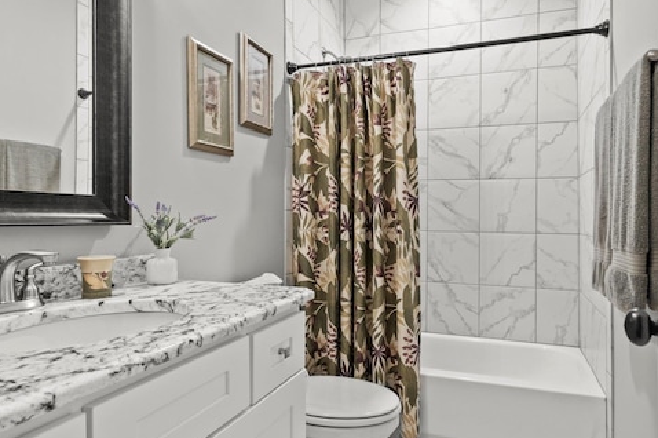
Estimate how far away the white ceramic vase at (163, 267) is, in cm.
136.1
